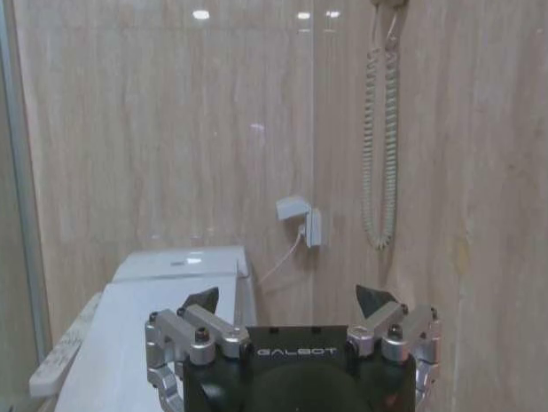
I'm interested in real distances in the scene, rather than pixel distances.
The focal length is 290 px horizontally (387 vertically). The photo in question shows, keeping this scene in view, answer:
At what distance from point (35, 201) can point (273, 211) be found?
0.92 meters

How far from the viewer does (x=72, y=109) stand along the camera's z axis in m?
1.09

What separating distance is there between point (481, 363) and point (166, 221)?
1054 mm

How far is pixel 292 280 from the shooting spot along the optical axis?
1198 mm

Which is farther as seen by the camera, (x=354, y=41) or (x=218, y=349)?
(x=354, y=41)

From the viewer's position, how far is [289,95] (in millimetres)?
1133

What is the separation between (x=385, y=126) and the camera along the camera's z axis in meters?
0.53

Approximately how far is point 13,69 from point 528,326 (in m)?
1.46

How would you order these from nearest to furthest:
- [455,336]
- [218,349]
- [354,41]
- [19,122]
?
[218,349] → [455,336] → [354,41] → [19,122]

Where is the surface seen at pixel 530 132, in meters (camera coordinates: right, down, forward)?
(0.244, -0.052, 0.268)

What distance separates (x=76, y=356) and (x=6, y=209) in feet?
2.10

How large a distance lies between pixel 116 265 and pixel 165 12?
2.472ft

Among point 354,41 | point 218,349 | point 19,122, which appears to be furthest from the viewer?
point 19,122

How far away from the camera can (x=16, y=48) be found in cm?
103.1

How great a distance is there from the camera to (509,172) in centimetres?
28.9

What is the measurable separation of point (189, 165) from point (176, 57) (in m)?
0.31

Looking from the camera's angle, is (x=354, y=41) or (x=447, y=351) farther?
(x=354, y=41)

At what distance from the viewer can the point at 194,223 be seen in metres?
1.15

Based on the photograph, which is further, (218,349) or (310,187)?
(310,187)

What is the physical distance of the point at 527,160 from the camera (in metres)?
0.27

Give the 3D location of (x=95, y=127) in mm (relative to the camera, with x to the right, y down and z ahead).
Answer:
(-677, -223, 1087)

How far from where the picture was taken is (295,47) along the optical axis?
1.13 m

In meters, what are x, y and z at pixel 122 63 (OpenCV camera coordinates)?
(-0.567, -0.400, 1.076)
